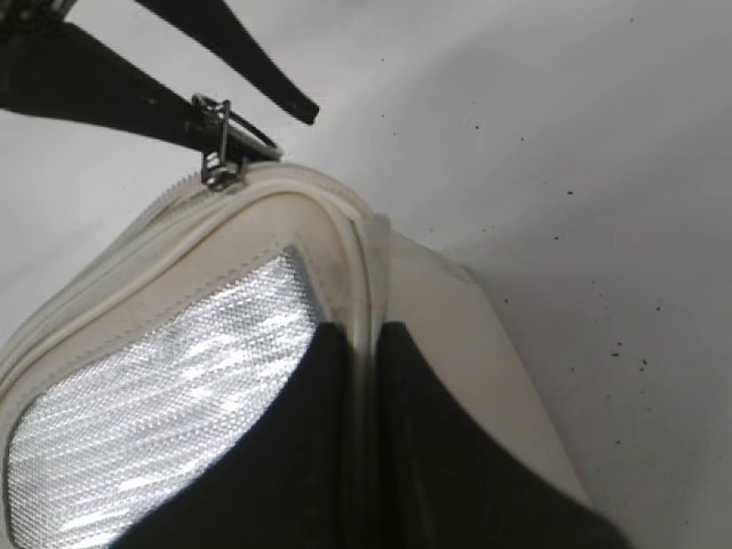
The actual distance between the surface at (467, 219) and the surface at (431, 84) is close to 68 millimeters.
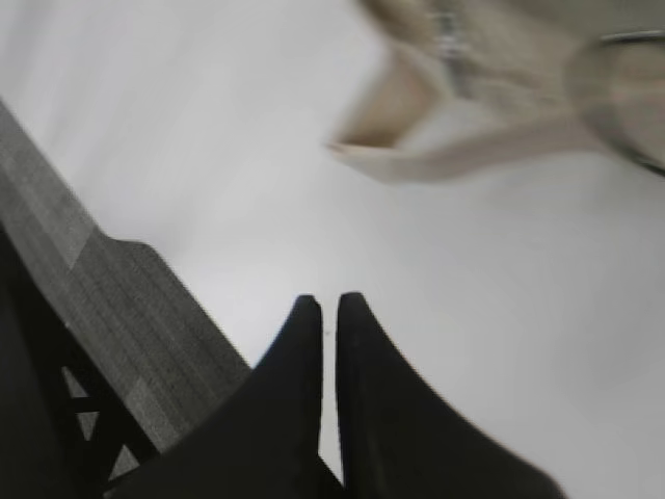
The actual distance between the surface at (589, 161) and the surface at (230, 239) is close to 175 millimeters.
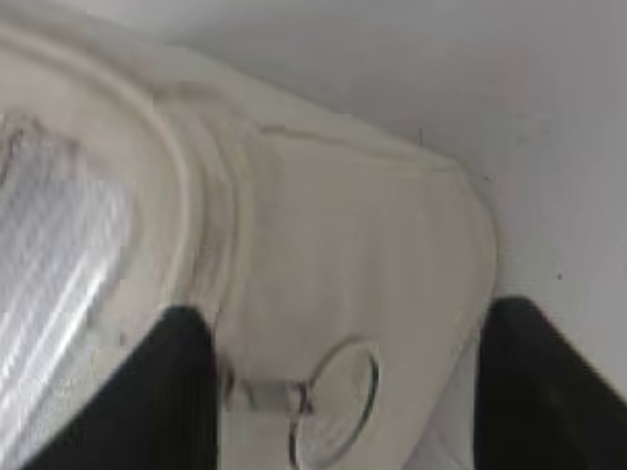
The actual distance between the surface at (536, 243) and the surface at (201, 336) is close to 162 millimeters.
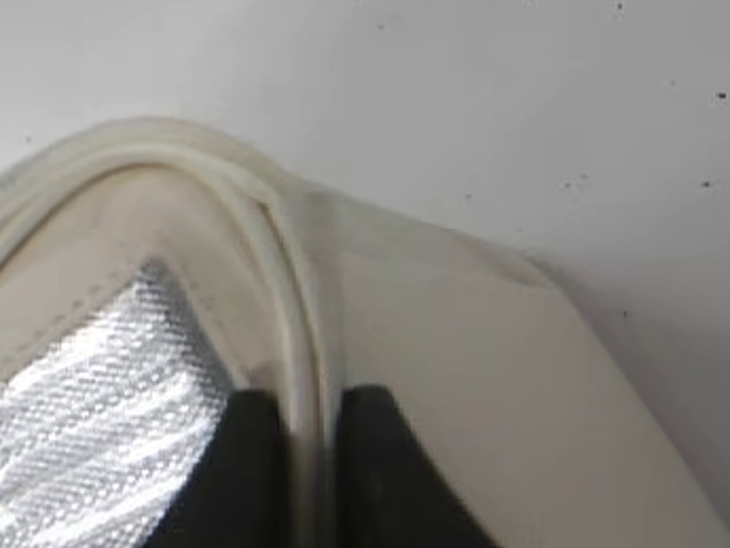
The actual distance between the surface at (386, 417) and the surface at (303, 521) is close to 14 millimeters.
